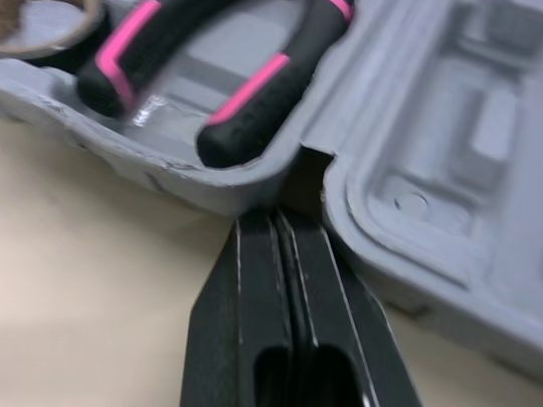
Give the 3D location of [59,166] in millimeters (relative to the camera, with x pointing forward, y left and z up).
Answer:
(107, 59, 10)

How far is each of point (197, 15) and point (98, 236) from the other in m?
0.069

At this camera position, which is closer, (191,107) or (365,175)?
(365,175)

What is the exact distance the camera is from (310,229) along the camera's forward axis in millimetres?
74

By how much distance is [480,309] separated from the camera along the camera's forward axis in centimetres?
6.5

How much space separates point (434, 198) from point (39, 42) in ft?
0.375

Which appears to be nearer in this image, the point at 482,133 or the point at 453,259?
the point at 453,259

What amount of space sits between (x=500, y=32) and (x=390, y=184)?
0.060 meters

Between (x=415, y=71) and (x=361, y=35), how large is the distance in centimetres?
1.6

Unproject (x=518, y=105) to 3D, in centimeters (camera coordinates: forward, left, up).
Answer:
(10.3, -6.4, 2.5)

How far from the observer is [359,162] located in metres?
0.076

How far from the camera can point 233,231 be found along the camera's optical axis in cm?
7.3

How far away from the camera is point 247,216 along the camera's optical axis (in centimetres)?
7.7

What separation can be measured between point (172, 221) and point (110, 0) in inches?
2.96

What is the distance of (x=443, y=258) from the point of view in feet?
0.222

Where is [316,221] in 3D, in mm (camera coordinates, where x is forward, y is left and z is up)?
(77, -9, -3)

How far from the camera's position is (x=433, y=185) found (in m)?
0.093

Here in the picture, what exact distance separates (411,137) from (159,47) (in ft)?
0.235

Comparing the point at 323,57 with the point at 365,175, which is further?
the point at 323,57

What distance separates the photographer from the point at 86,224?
0.328 feet

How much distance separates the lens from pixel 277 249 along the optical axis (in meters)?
0.070
